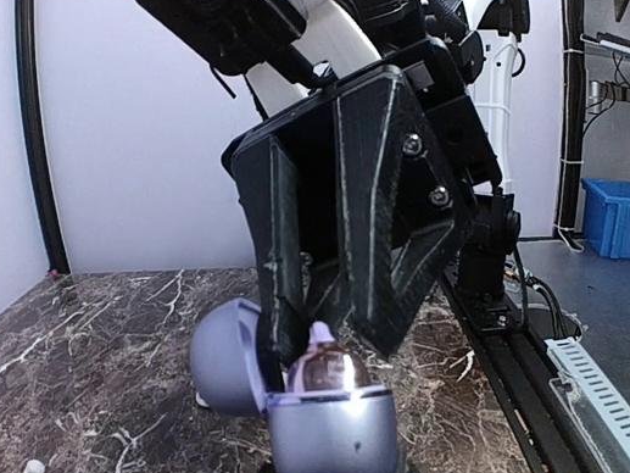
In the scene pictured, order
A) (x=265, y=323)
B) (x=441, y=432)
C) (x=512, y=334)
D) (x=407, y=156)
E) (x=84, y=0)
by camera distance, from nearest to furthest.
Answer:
(x=265, y=323) < (x=407, y=156) < (x=441, y=432) < (x=512, y=334) < (x=84, y=0)

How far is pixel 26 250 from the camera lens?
678mm

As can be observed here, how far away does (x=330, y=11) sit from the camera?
0.136 meters

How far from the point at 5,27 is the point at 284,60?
0.802m

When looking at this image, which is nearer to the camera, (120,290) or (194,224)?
(120,290)

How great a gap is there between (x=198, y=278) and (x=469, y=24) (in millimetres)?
534

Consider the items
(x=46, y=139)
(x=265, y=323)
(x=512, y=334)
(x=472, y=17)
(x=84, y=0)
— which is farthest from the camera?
(x=46, y=139)

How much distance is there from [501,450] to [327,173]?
0.274 metres

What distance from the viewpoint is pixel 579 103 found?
0.618 meters

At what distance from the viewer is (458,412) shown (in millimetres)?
331

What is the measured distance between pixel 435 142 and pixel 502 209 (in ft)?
1.164

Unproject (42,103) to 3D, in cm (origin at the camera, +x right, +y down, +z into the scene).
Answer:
(-54.2, -27.0, 68.2)

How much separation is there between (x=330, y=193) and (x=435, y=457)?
0.246 m

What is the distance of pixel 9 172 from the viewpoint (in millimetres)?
633

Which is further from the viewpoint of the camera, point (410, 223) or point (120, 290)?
point (120, 290)

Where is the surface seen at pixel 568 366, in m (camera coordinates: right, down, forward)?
(0.261, 0.131, 0.361)

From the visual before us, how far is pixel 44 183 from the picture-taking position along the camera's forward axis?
28.12 inches

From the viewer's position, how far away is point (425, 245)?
0.427 ft

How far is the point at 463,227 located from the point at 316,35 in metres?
0.087

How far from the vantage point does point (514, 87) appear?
0.643 meters

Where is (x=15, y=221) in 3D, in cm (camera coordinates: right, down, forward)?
(-56.6, -3.6, 65.1)

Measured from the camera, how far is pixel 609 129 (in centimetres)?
80.8

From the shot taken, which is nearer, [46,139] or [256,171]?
[256,171]
